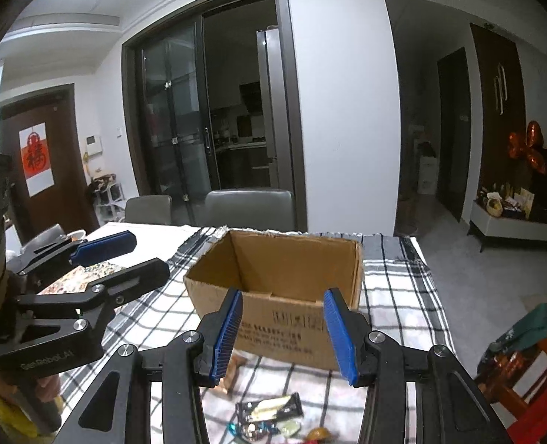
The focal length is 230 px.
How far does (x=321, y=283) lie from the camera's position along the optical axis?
0.39 metres

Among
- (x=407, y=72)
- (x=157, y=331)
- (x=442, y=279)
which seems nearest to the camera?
(x=157, y=331)

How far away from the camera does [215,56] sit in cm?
306.0

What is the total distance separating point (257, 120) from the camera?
3.58 meters

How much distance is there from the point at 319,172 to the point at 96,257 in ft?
4.45

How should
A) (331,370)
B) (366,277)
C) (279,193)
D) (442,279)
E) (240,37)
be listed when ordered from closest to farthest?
1. (331,370)
2. (366,277)
3. (279,193)
4. (442,279)
5. (240,37)

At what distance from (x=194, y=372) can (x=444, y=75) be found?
11.733 ft

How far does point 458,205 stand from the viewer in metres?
2.09

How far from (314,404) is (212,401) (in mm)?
147

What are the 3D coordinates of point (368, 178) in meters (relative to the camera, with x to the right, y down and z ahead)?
(0.579, -0.273, 1.299)

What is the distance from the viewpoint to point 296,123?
129.0cm

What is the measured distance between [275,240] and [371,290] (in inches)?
9.27

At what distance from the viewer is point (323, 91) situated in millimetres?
1149

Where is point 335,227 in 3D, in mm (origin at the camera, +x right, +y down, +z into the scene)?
(423, 39, 1513)

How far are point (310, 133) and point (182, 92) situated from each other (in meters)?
1.08

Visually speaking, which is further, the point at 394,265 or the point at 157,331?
the point at 394,265

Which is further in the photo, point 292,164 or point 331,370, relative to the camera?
point 292,164

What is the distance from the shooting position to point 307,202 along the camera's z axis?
4.917 feet

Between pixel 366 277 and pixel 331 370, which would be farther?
pixel 366 277

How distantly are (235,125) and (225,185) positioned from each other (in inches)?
42.85

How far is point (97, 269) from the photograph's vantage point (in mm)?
620

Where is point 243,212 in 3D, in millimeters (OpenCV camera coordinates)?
(-108, -33, 813)

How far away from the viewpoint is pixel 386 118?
110.6 centimetres
